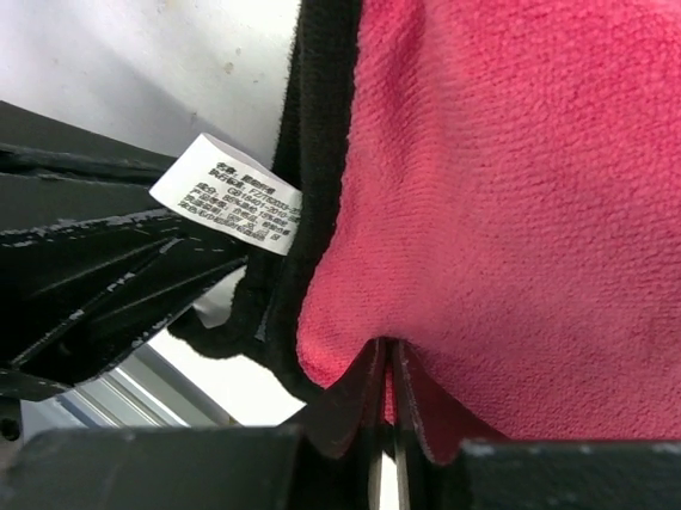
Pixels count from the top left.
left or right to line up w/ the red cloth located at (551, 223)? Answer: right
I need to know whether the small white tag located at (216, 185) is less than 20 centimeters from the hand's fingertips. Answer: Yes
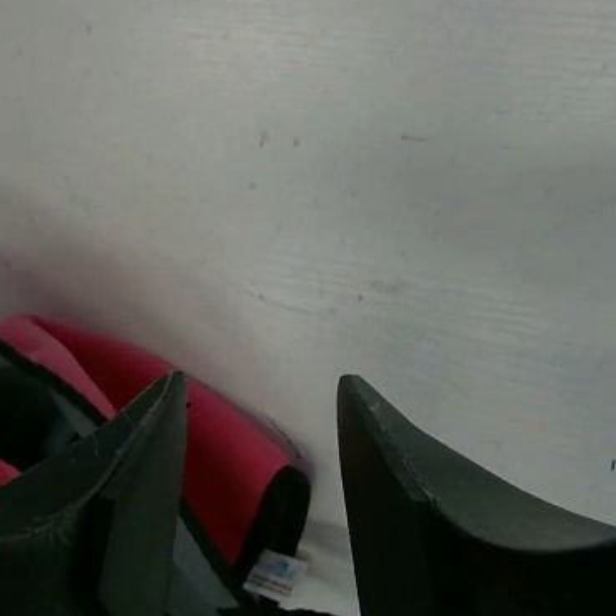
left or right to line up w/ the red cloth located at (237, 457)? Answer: left
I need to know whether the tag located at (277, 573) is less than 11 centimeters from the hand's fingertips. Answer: No
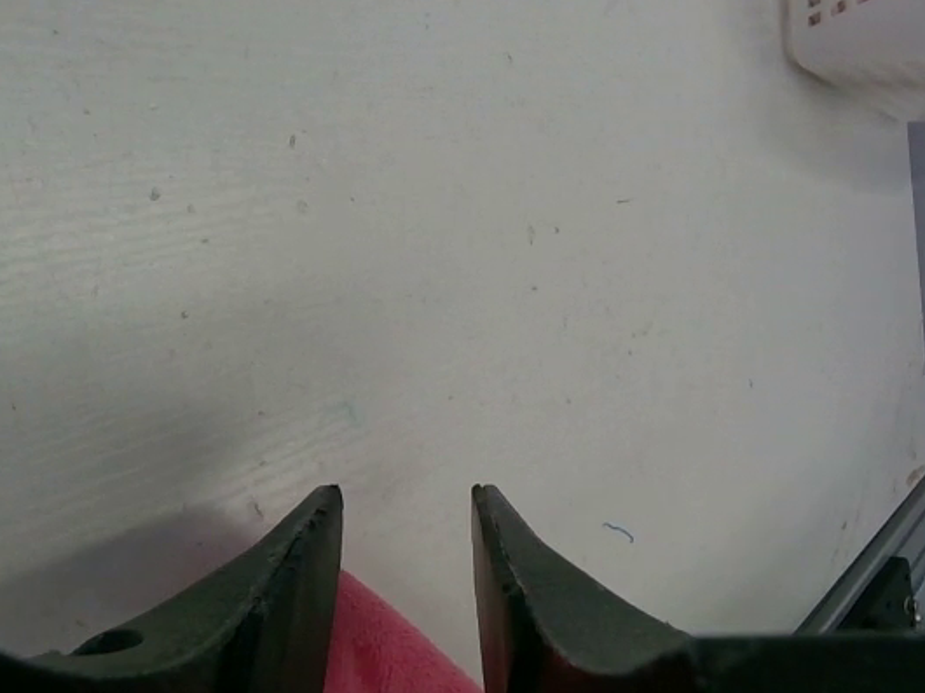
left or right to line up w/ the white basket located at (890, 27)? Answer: right
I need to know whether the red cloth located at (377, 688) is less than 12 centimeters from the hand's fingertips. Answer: Yes
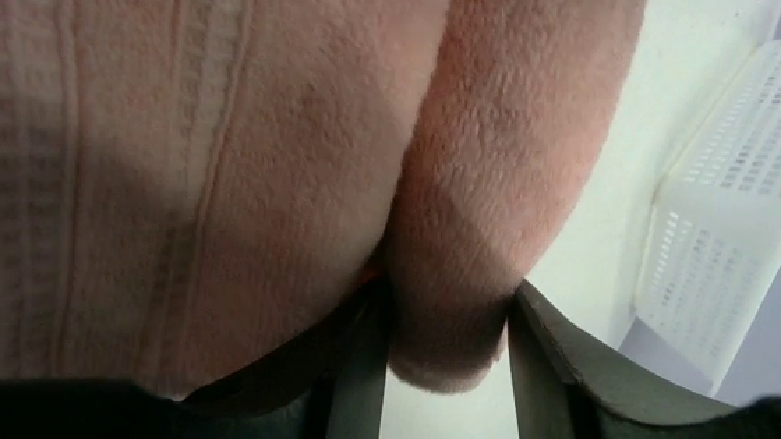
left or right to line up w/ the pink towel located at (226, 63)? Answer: left
